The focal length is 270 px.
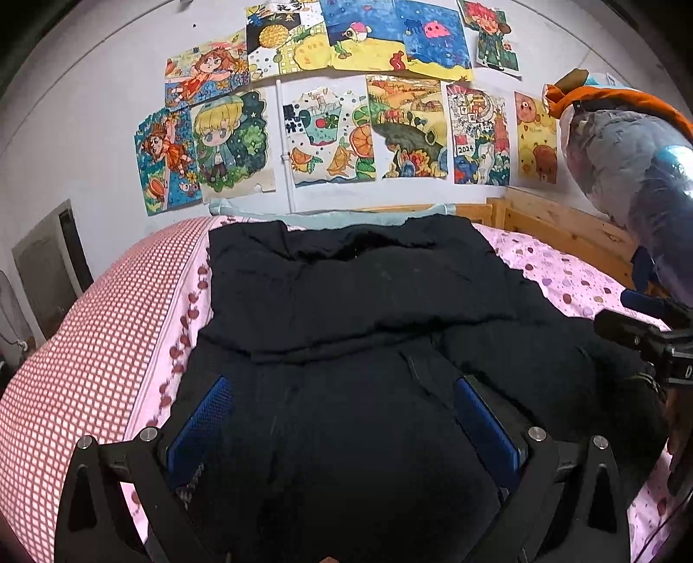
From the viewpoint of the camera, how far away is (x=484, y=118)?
689 mm

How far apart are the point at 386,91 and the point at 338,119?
19.0 cm

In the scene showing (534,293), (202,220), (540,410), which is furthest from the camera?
(202,220)

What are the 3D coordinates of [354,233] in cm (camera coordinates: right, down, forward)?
(1.8, -11.0, 42.2)

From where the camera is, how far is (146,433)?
6.3cm

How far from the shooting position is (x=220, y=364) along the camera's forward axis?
0.844 feet

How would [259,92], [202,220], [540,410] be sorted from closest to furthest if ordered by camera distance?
[540,410] < [202,220] < [259,92]

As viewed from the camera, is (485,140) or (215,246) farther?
(485,140)

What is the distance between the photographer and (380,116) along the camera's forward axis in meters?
0.689

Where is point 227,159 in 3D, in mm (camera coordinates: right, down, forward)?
(-367, -453, 710)

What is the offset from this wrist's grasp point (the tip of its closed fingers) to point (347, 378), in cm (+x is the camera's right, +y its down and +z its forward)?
(0.4, 3.7, 11.0)

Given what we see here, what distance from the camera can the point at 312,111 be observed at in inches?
26.32

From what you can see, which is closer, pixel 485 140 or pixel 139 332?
pixel 139 332

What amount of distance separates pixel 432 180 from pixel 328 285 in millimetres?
697

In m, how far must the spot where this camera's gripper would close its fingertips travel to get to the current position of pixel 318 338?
0.152

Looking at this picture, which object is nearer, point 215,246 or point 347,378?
point 347,378

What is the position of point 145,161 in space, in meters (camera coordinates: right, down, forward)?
(-0.699, -0.496, 0.656)

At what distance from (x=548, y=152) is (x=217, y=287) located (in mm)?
1268

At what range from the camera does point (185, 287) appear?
33.1 cm

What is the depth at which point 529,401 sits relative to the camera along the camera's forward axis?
0.164 m

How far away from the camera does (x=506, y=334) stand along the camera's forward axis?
0.800 feet

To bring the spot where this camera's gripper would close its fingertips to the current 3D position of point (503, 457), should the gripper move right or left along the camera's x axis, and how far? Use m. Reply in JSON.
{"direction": "right", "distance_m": 0.051}

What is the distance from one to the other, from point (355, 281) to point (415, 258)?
0.298 ft

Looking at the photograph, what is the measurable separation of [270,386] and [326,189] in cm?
71.1

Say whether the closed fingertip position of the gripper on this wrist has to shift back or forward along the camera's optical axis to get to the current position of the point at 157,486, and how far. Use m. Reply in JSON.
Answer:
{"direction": "back", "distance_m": 0.086}

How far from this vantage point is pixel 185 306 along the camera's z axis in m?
0.317

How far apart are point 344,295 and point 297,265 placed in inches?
4.37
